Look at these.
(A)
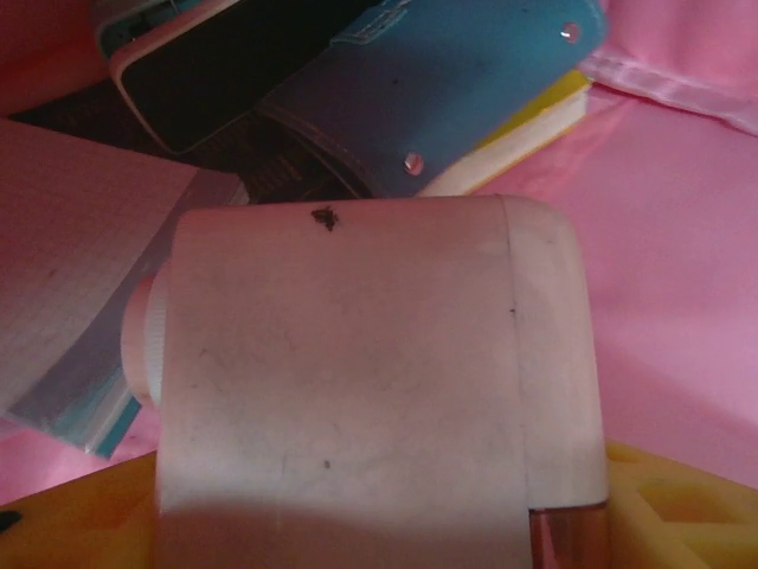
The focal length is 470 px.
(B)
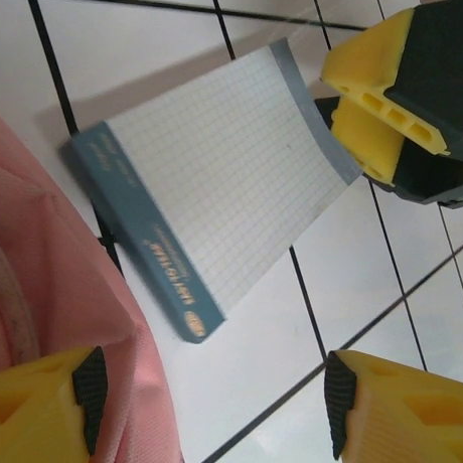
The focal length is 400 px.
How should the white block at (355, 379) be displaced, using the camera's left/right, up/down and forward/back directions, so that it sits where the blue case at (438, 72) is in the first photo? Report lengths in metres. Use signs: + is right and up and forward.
0.023, 0.085, 0.093
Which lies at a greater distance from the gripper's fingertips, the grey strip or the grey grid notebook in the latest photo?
grey strip
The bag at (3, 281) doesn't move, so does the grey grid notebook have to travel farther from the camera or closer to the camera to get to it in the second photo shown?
closer
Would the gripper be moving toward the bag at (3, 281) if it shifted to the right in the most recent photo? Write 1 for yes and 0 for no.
0
